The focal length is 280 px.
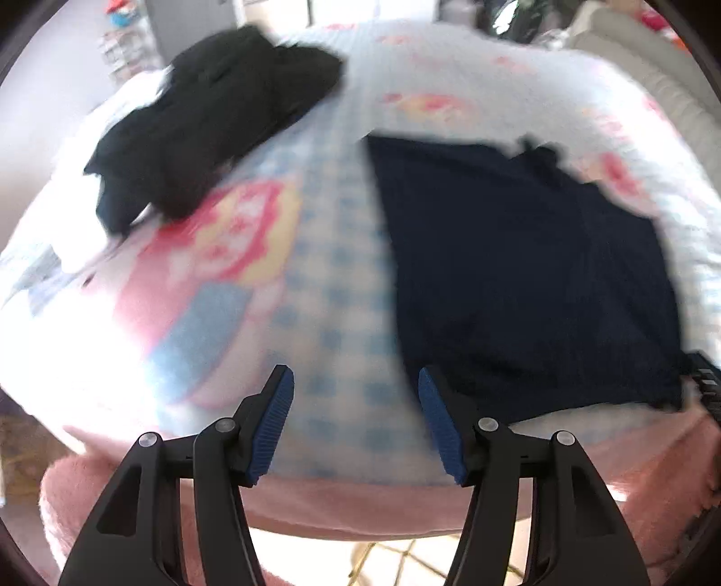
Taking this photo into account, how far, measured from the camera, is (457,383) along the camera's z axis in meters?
0.147

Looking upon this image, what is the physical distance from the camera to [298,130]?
270 millimetres

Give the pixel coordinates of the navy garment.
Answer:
(518, 280)

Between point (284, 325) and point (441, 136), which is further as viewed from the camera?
point (441, 136)

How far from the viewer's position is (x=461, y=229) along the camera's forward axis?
19.2cm

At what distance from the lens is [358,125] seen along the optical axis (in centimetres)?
28.1

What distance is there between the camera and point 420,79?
385 mm

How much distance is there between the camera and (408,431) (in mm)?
137

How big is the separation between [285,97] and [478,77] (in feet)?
1.506

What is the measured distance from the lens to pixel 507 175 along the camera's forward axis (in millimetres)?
223

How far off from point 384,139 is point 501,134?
0.618 ft

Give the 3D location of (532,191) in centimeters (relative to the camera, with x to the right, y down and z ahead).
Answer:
(17.4, -10.4, 21.4)

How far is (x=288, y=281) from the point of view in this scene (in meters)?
0.167

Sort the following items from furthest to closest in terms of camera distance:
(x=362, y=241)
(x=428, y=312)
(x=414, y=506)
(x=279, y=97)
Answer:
(x=279, y=97) → (x=362, y=241) → (x=428, y=312) → (x=414, y=506)

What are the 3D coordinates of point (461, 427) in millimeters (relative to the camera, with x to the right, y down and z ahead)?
(32, 39, 72)

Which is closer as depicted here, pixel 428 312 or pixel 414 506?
pixel 414 506

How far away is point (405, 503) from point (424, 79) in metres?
0.595

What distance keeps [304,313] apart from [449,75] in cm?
58.2
